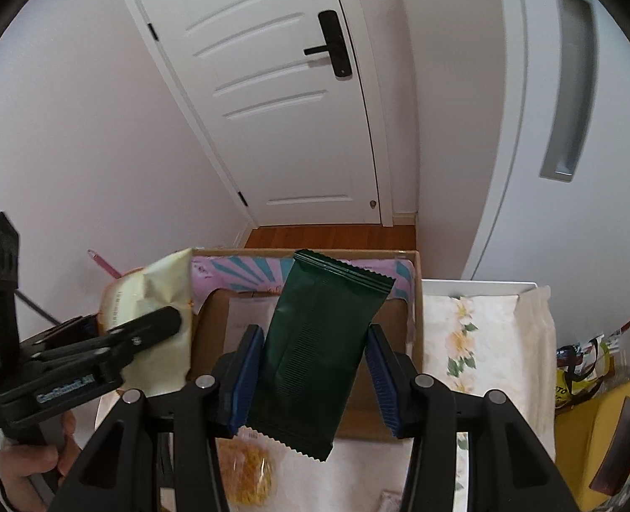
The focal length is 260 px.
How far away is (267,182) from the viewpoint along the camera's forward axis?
128.9 centimetres

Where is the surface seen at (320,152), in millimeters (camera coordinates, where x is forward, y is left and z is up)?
(1078, -23, 460)

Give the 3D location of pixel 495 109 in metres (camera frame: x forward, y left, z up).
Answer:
(0.146, -0.148, 0.122)

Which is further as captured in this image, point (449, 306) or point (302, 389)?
point (449, 306)

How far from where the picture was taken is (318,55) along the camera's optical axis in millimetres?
709

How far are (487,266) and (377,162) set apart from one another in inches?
35.03

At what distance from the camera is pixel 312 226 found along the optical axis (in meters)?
1.501

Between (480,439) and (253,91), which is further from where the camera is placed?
(253,91)

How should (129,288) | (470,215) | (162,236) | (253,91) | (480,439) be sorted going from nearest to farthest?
(480,439) → (129,288) → (470,215) → (253,91) → (162,236)

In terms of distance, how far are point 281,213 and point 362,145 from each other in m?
0.653

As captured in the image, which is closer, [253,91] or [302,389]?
[302,389]

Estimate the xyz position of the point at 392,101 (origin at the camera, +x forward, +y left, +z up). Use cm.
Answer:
(80.8, -29.2, 58.1)

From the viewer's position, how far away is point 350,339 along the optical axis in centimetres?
10.8

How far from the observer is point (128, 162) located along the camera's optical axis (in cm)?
73.9

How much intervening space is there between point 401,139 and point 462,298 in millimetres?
864

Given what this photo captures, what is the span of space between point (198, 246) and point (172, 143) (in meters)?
0.520

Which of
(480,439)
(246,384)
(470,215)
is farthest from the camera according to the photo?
(470,215)

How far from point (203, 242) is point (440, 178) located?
110.0 centimetres

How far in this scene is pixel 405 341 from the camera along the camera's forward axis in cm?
26.1

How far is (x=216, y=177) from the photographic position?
1252mm

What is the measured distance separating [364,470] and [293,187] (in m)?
1.249

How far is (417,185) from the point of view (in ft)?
3.685

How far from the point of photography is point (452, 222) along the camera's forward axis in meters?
0.389
